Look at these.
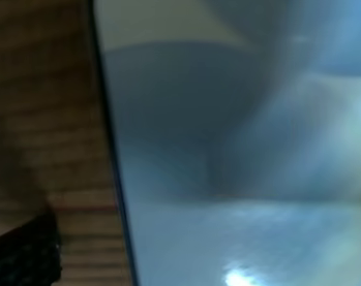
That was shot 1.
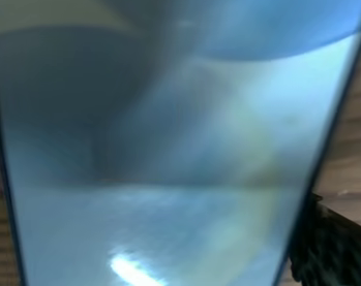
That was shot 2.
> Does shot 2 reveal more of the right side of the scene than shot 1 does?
yes
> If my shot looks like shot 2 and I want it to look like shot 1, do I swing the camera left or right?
left
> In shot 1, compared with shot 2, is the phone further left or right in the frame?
right
